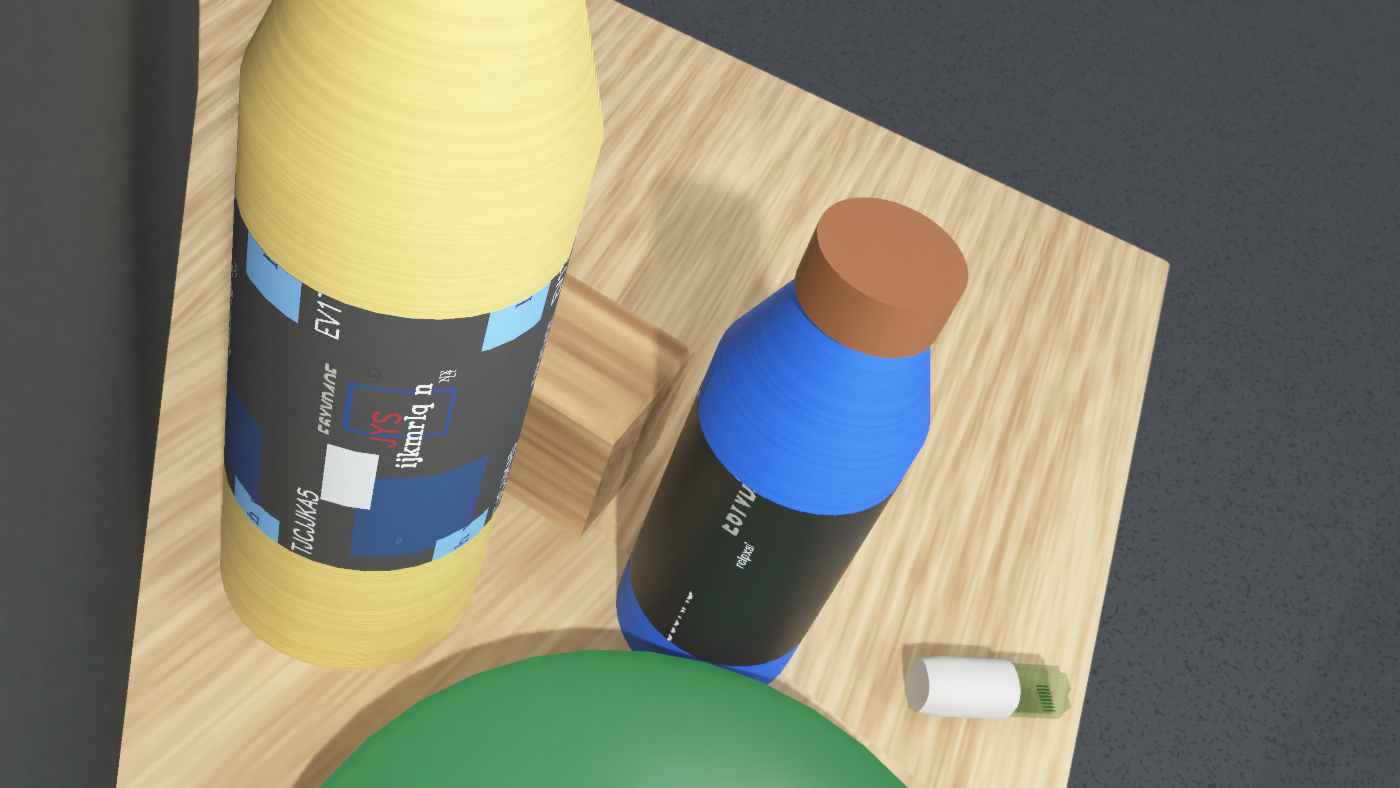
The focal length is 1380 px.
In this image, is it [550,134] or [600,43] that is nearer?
[550,134]

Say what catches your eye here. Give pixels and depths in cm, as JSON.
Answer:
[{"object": "block", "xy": [593, 407], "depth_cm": 32.6}, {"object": "plug", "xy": [986, 688], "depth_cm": 33.9}]

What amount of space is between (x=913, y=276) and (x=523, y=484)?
5.24 inches

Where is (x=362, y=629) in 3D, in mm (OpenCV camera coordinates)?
(-73, 51, 298)

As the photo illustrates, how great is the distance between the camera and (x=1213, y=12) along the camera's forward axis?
2.426 m

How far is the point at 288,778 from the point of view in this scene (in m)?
0.290

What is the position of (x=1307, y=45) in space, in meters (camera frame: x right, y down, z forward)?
(1.075, -0.616, 2.442)

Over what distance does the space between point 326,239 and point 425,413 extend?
42mm

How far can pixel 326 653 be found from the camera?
0.304 m

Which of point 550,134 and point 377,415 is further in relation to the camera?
point 377,415

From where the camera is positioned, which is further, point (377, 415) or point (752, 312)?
point (752, 312)

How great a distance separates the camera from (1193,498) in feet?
5.182

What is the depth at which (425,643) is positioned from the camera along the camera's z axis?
31.5 cm

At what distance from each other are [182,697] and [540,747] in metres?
0.077

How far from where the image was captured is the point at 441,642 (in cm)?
32.1

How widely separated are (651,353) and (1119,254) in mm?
231

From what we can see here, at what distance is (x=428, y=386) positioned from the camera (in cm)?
24.2

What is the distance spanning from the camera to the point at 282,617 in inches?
11.73
